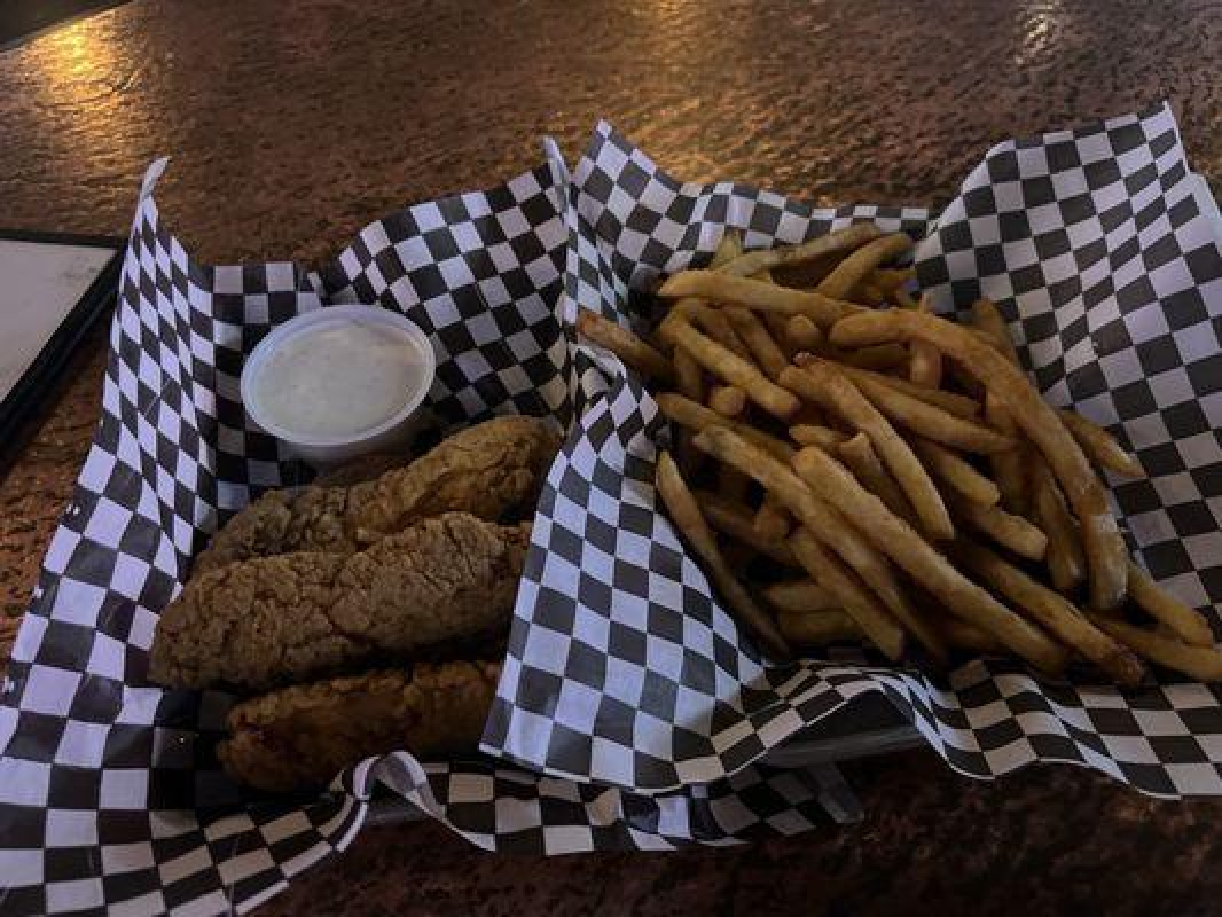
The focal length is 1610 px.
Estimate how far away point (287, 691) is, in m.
0.478
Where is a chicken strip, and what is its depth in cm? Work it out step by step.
Position in the image: (342, 606)
Opposite edges: (150, 656), (521, 565)
Span in pixels = sqrt((521 - 150)**2 + (656 - 565)**2) = 382 px
Physical span ~ 11.4 cm
Distance = focal length * physical span / span in pixels = 1610 * 11.4 / 382 = 48.0 cm
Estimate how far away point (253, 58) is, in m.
0.782
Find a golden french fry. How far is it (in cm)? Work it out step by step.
Position in the image: (1028, 422)
Opposite edges: (904, 310), (1126, 590)
Span in pixels = sqrt((1126 - 904)**2 + (590 - 310)**2) = 357 px
Physical span ~ 10.8 cm
Distance = focal length * physical span / span in pixels = 1610 * 10.8 / 357 = 48.7 cm
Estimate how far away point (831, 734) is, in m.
0.461
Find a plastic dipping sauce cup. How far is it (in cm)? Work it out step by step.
Position in the image: (340, 381)
Opposite edges: (244, 400), (434, 365)
Span in pixels = sqrt((434 - 244)**2 + (400 - 365)**2) = 193 px
Physical span ~ 6.9 cm
Distance = focal length * physical span / span in pixels = 1610 * 6.9 / 193 = 57.6 cm
